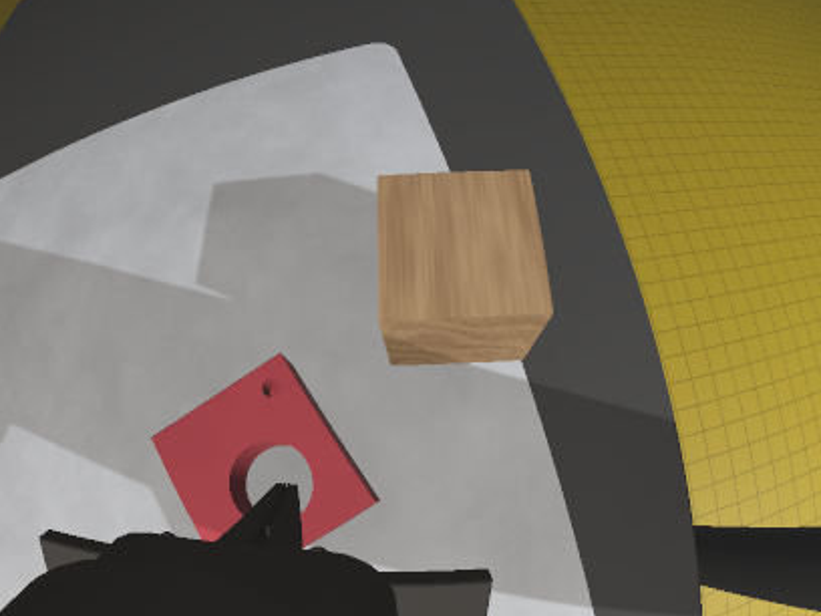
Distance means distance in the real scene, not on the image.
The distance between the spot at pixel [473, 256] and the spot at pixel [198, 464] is 0.135 m.
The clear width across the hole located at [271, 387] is 0.008 m.
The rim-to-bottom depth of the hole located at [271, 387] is 0.011 m.
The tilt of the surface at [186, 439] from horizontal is 0°.
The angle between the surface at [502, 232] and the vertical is 90°.
